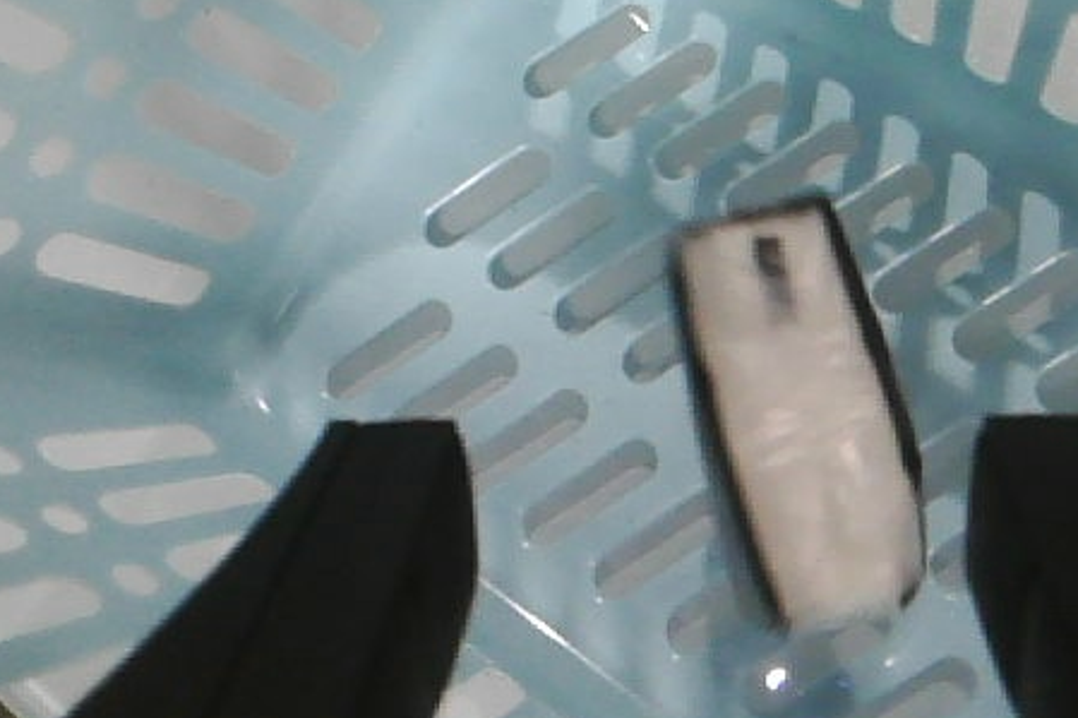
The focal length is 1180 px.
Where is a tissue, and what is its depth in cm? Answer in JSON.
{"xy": [798, 411], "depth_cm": 17.9}
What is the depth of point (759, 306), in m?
0.188
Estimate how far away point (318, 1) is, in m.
0.282
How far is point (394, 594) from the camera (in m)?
0.087
